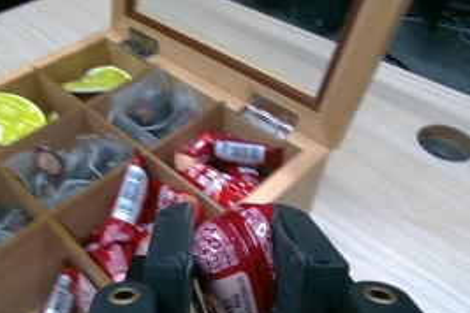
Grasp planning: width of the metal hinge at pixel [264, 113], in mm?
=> 20 millimeters
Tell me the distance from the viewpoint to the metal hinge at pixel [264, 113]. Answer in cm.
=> 25.6 centimeters
